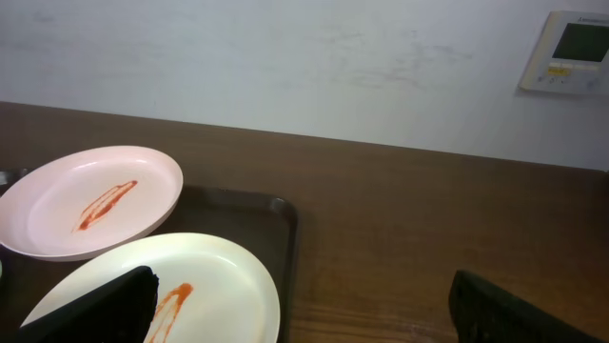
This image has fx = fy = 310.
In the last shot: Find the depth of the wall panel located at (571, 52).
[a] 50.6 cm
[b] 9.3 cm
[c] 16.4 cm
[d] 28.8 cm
a
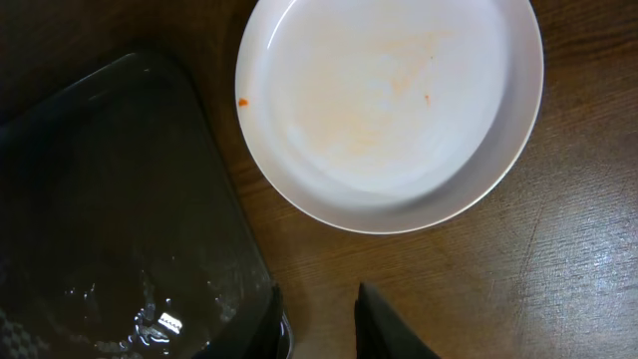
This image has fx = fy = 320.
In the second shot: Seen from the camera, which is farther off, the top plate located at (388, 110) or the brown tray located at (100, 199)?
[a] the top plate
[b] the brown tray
b
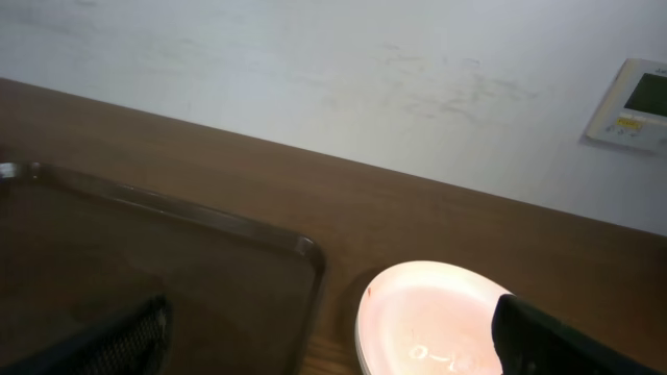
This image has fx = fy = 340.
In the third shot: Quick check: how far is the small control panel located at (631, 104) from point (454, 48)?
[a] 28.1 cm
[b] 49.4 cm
a
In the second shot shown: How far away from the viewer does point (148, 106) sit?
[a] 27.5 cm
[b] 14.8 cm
a
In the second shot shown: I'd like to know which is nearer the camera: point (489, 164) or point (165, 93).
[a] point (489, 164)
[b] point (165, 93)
a
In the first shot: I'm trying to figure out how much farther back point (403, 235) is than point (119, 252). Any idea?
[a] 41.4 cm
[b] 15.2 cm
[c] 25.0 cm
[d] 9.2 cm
d
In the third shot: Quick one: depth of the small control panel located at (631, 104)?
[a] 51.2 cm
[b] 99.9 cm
a
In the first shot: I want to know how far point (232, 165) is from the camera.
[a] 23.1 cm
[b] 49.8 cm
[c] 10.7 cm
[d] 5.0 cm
b
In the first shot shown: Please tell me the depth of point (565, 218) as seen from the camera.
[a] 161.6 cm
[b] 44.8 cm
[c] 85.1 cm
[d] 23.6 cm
b
